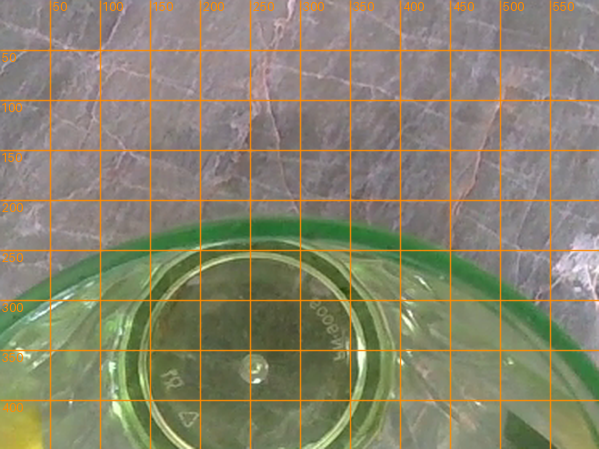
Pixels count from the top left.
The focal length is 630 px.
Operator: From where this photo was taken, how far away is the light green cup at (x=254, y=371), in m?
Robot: 0.131m from the camera.
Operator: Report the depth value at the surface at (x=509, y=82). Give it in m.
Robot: Depth: 0.133m.
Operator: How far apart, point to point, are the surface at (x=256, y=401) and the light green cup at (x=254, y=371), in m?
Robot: They're about 0.007m apart.
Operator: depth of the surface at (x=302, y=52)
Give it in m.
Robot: Around 0.128m.
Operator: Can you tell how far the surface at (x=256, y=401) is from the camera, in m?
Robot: Looks like 0.132m.
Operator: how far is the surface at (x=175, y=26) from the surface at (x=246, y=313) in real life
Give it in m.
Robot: Estimated: 0.060m.
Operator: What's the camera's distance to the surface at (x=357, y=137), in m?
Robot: Roughly 0.131m from the viewpoint.
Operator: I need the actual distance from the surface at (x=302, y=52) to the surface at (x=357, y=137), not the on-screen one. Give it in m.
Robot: ~0.021m
